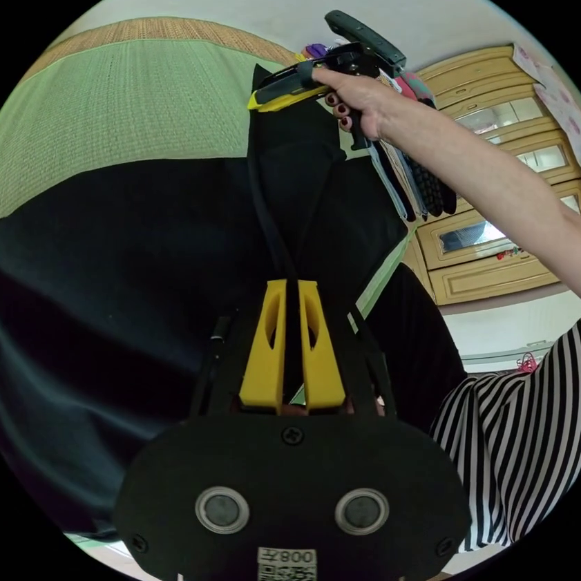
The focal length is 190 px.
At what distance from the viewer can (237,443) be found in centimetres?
4.4

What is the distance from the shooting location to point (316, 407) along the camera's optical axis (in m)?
0.062

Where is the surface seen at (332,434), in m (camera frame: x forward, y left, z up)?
(0.046, -0.012, -0.042)

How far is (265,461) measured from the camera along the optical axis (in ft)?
0.134

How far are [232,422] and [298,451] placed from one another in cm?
2.2

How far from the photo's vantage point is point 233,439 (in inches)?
1.79

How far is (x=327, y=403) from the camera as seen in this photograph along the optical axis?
62 millimetres

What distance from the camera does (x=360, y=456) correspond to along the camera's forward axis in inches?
1.60

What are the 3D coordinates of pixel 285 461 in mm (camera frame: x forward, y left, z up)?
(41, 2, -47)

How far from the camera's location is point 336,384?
67 mm

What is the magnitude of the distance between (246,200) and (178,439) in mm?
151

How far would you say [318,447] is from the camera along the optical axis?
0.044m

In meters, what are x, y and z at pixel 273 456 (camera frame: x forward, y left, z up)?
(0.042, 0.005, -0.046)

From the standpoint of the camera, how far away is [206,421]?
4.9 cm

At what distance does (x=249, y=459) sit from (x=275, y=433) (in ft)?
0.036
